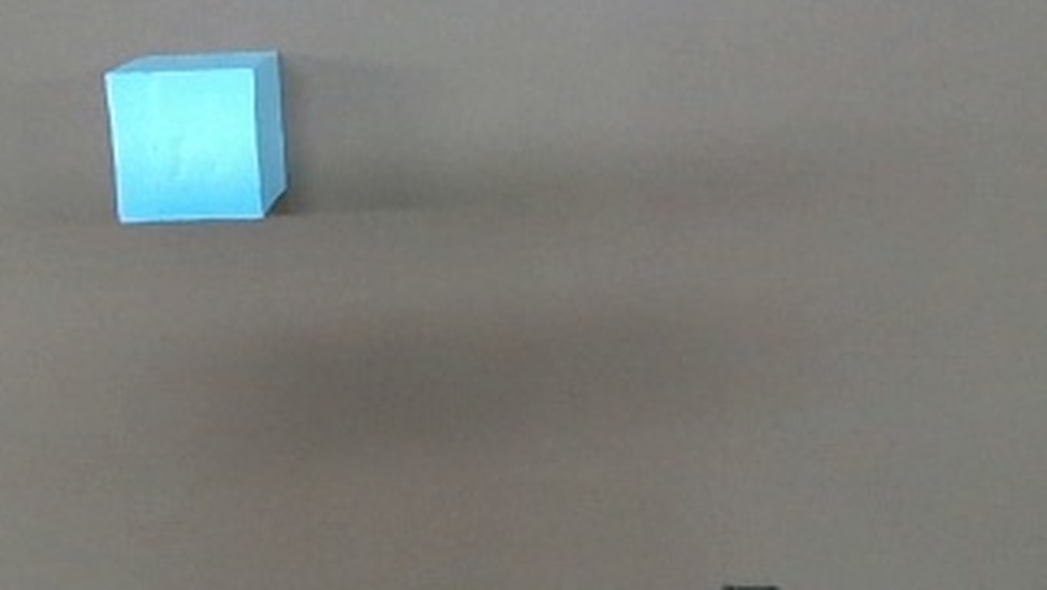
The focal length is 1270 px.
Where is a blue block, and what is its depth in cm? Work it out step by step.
Pixel: (194, 118)
Endpoints: (192, 58), (200, 220)
Apparent size = sqrt((200 - 192)**2 + (220 - 58)**2) = 162 px
Physical size ~ 6.4 cm
Depth = focal length * physical size / apparent size = 1270 * 6.4 / 162 = 50.2 cm
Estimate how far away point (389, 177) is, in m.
0.556
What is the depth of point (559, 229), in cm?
55.7
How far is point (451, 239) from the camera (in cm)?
56.0
